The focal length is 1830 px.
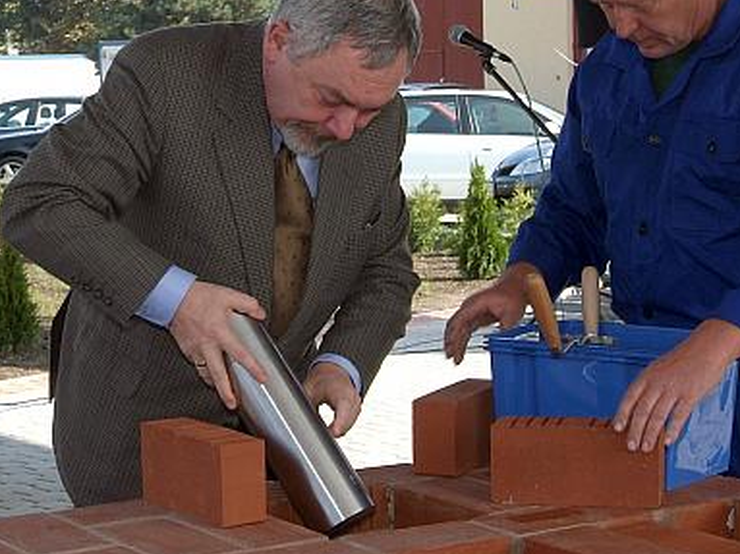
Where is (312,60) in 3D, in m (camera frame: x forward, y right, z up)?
(2.61, -0.08, 0.31)

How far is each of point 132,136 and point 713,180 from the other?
3.00 feet

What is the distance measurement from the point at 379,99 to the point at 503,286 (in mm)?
521

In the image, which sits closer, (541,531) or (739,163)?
(541,531)

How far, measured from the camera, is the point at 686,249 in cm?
294

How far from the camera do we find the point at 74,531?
7.44ft

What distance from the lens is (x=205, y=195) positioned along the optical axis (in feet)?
9.37

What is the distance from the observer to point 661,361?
7.89 feet

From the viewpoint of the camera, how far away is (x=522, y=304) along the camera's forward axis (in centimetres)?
298

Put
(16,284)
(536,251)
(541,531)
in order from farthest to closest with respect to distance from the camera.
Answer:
1. (16,284)
2. (536,251)
3. (541,531)

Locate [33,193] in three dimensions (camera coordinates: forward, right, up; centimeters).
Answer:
(272, -50, 12)

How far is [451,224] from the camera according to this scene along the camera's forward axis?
54.9ft

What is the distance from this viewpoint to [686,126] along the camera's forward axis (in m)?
2.92

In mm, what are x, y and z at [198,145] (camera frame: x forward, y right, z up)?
(2842, -268, 205)

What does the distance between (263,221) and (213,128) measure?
17 cm

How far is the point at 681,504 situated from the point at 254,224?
0.82 meters

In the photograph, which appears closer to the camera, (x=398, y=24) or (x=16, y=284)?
(x=398, y=24)

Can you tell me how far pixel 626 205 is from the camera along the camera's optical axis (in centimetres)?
304

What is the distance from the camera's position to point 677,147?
2928mm

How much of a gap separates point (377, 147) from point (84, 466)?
0.71m

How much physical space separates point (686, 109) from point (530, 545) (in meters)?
0.94

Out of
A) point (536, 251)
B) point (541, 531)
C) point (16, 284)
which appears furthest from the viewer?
point (16, 284)

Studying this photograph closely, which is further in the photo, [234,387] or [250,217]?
[250,217]
